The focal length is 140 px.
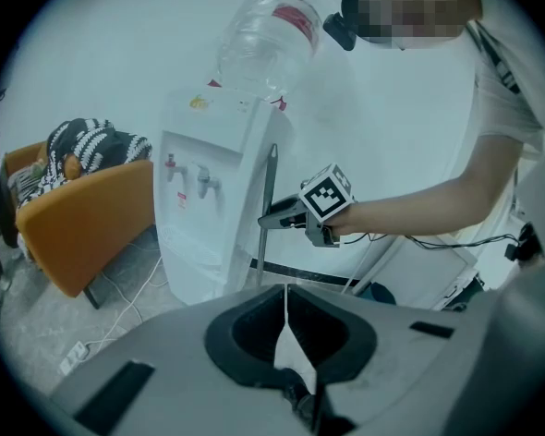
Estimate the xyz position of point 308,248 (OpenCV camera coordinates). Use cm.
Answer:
(22.2, 19.6, 85.0)

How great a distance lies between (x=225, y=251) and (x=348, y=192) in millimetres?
302

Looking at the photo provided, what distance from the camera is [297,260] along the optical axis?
0.91 m

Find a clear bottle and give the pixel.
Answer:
(268,37)

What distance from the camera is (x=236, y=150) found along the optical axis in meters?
0.23

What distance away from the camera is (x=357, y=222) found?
228 mm

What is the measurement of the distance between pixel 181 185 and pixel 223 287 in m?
0.32

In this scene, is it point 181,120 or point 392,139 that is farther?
point 392,139

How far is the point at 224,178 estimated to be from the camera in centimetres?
28.3

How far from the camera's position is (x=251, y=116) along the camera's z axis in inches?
7.84

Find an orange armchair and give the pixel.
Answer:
(89, 225)

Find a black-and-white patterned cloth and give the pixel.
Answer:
[92,143]

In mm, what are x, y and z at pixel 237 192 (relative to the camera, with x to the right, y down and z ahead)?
(-68, -49, 267)

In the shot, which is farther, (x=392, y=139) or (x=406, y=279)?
(x=406, y=279)

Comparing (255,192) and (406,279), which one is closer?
(255,192)

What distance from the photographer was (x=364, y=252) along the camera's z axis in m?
0.84

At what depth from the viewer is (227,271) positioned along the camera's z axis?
36.9 centimetres

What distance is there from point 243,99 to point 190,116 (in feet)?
0.40

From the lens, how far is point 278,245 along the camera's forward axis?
0.85 meters

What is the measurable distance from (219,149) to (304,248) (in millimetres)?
751
